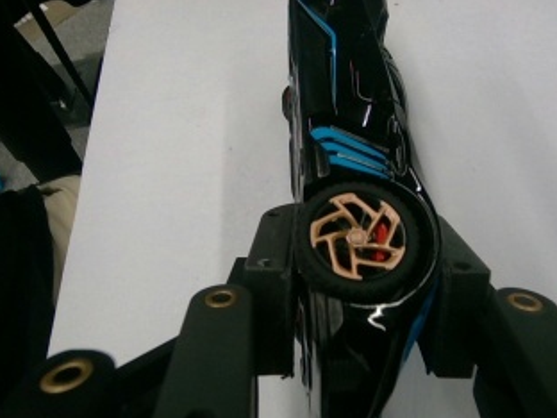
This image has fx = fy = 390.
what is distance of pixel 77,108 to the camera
126.3 cm.
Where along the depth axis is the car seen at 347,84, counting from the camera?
9.8 cm.
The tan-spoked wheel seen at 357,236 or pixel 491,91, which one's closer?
The tan-spoked wheel seen at 357,236.
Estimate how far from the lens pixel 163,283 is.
14.2 cm.
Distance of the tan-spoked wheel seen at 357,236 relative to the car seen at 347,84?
4.2 cm.
